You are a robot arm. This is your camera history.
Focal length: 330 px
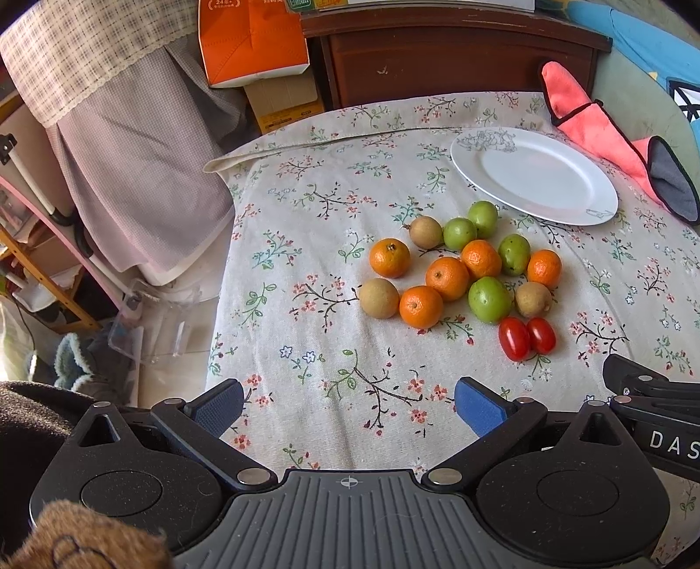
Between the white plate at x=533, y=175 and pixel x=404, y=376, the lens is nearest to pixel x=404, y=376.
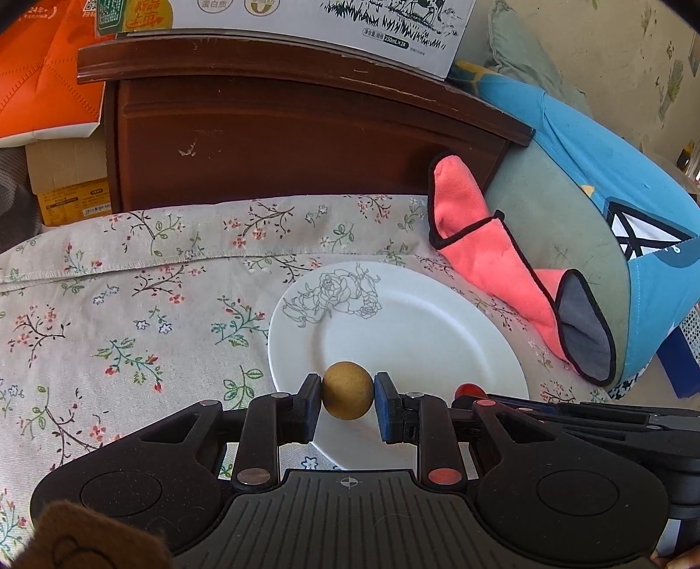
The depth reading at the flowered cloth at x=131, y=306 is 19.7 cm.
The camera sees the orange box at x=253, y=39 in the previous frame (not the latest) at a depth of 36.8 cm.
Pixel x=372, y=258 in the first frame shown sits 24.7 cm from the camera.
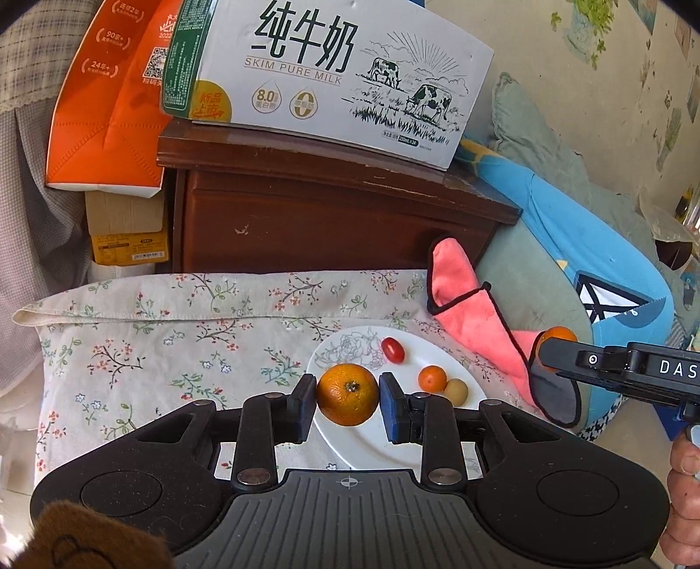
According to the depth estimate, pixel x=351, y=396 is 13.6 cm from the camera.
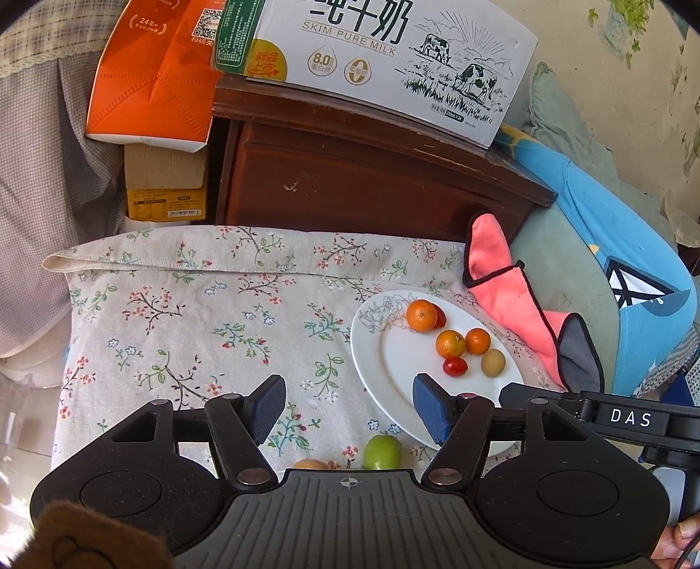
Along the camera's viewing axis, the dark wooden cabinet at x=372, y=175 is 34.2 cm out.
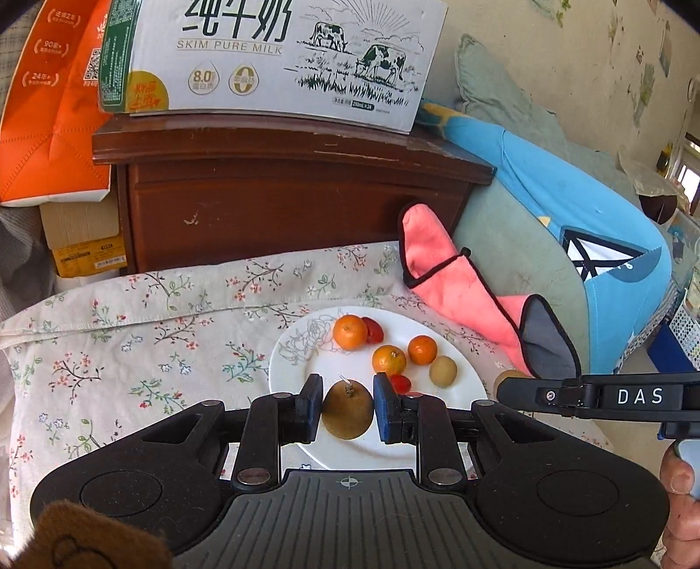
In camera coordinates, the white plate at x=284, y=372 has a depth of 25.8 cm.
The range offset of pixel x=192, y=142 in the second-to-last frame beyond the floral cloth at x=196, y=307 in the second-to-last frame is 5.4 cm.
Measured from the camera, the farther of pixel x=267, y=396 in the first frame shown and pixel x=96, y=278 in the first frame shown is pixel x=96, y=278 in the first frame shown.
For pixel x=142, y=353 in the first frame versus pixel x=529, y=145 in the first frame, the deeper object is pixel x=142, y=353 in the first frame.
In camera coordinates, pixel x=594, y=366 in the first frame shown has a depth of 18.3 cm.
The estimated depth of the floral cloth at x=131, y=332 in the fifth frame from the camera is 25.7 cm.
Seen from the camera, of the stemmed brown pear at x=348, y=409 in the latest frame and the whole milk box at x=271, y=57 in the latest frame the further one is the whole milk box.
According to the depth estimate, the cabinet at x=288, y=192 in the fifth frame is 31.8 cm from the camera.
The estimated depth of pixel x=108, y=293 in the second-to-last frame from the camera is 23.9 cm.
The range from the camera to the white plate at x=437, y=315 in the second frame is 28.0 cm.
